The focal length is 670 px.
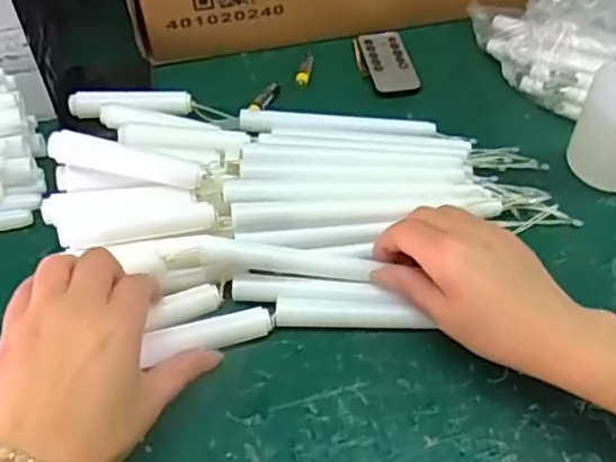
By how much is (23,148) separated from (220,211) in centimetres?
15.0

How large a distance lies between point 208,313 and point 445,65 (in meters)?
0.307

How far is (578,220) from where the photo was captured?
0.454m

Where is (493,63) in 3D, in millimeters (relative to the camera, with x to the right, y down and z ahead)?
(160, -144, 568)

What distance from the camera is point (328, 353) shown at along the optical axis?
0.397m

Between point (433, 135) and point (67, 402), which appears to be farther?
point (433, 135)

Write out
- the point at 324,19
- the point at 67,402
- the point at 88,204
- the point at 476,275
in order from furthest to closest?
1. the point at 324,19
2. the point at 88,204
3. the point at 476,275
4. the point at 67,402

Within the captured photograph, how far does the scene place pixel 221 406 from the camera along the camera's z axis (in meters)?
0.376

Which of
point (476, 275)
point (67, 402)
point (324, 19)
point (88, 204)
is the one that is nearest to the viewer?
point (67, 402)

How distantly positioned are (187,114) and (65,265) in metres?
0.195

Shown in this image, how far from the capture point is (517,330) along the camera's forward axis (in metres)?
0.341

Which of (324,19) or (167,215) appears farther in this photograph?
(324,19)

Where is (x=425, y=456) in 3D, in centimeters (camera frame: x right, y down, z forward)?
(6.2, 12.0, 35.4)

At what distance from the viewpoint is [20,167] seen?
1.517 ft

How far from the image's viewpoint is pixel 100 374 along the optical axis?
310mm

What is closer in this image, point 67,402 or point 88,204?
point 67,402

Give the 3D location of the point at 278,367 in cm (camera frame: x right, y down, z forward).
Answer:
(-1.7, 7.9, 38.8)

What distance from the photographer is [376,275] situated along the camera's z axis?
0.405m

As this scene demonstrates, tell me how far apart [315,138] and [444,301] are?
0.568 feet

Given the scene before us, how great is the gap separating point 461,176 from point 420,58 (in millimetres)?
167

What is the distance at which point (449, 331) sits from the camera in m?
0.372

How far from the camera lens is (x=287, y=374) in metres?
0.386
